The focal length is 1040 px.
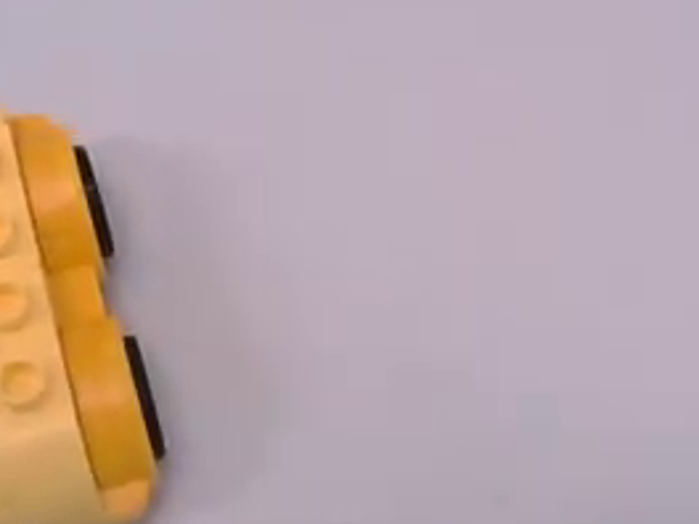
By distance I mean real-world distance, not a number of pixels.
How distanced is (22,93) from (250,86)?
0.058 m

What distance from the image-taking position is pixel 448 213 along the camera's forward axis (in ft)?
0.857

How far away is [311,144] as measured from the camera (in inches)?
10.44

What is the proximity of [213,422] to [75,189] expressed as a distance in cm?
6.0

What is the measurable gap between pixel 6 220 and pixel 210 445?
67 mm

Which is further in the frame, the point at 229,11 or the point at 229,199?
the point at 229,11

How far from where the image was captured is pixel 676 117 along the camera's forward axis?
11.04 inches

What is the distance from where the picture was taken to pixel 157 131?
26.3 cm

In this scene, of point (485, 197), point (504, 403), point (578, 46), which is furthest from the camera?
point (578, 46)

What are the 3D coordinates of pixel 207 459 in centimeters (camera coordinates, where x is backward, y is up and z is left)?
(-23.0, -4.3, 3.1)

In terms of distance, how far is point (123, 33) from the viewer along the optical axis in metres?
0.273

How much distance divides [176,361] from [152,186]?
0.149 ft

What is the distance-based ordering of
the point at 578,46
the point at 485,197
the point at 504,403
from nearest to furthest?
1. the point at 504,403
2. the point at 485,197
3. the point at 578,46

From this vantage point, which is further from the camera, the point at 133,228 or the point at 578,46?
the point at 578,46

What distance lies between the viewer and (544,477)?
23.6 centimetres

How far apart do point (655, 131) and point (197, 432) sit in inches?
5.69

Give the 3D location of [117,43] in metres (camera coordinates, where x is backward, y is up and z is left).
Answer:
(-0.272, 0.058, 0.061)

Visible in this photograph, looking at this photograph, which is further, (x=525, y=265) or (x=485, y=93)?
(x=485, y=93)

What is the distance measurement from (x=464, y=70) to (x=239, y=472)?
4.84 inches

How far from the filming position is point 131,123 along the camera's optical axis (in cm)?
26.2

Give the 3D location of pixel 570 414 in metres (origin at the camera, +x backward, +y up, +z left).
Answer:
(-0.242, -0.035, -0.051)

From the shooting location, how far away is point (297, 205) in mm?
258

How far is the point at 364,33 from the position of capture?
281 millimetres
